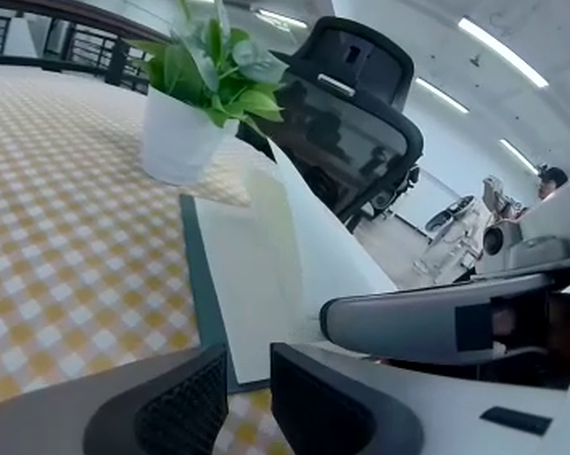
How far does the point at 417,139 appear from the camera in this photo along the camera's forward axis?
54.5cm

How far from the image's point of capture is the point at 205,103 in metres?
0.207

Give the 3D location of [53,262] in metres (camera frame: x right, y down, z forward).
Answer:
(-0.141, 0.023, 0.110)

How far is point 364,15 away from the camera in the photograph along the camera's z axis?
9.567 ft

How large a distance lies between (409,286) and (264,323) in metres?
2.952

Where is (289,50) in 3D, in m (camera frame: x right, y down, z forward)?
(0.167, -3.536, 4.234)

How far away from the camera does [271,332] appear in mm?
170

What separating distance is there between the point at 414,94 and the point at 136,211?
18.710ft

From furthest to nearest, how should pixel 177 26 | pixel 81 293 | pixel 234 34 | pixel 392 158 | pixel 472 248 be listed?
pixel 472 248, pixel 392 158, pixel 234 34, pixel 177 26, pixel 81 293

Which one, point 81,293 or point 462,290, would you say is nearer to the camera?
point 462,290

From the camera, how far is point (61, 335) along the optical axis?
0.085m

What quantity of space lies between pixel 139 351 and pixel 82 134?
0.304m

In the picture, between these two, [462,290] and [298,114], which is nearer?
[462,290]

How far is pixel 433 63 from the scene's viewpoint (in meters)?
3.759

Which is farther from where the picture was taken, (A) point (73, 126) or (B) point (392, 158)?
(B) point (392, 158)

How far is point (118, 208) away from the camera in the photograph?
18.2 centimetres

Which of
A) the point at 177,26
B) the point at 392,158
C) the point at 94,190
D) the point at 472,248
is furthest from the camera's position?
the point at 472,248

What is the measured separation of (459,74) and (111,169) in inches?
217.85

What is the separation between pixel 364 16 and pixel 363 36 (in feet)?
12.554

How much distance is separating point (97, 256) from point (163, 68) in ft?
0.636

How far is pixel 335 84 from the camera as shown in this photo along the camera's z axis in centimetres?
51.4

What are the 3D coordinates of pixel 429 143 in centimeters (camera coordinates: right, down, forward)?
(307.0, -173.4, 470.0)

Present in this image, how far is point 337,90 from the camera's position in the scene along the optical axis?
52.2cm
